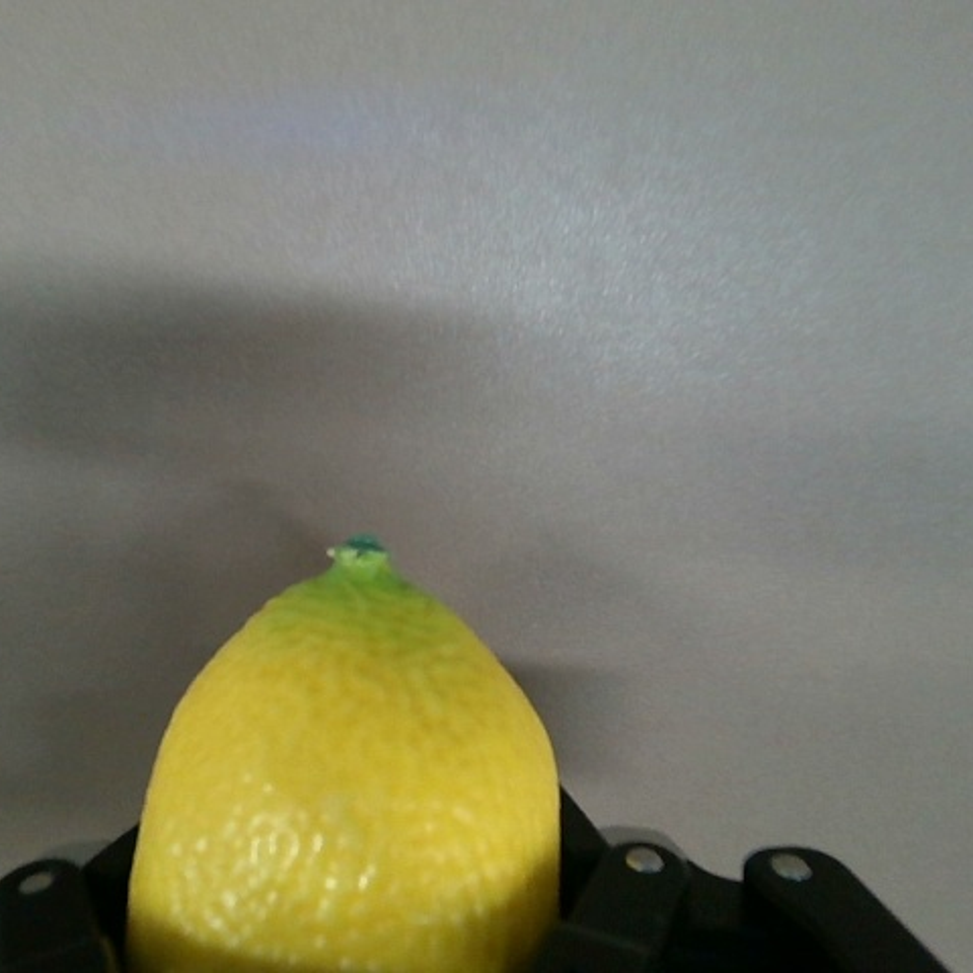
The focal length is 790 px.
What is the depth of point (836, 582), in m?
0.179
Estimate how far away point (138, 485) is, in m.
0.167
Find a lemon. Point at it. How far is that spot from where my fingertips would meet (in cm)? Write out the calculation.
Where the fingertips would meet: at (376, 775), depth ~ 16.4 cm
Lemon: at (349, 811), depth ~ 9.4 cm
Forward = object depth - fingertip depth = 9.4 - 16.4 = -7.0 cm
Right of the fingertips ~ 0.1 cm
Down from the fingertips ~ -2.1 cm
Distance = sqrt(forward**2 + right**2 + down**2) = sqrt((-7.0)**2 + 0.1**2 + (-2.1)**2) = 7.3 cm
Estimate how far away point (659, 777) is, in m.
0.188
